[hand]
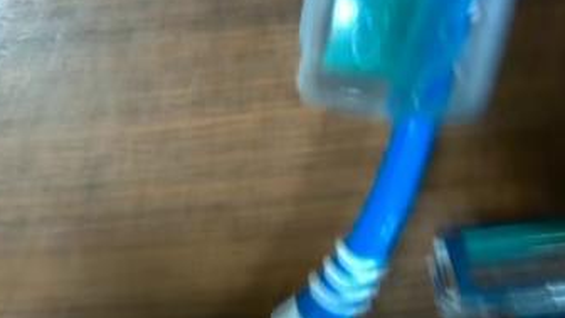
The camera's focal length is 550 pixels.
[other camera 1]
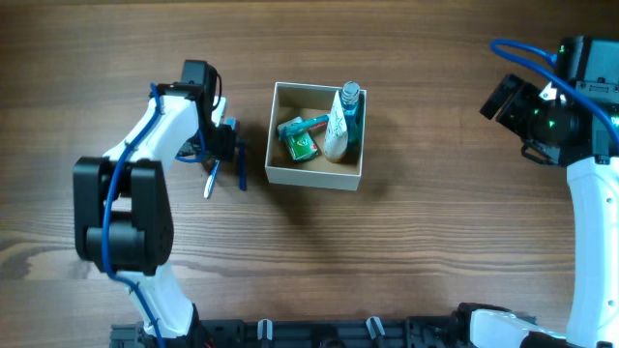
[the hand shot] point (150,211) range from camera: 0.098 m
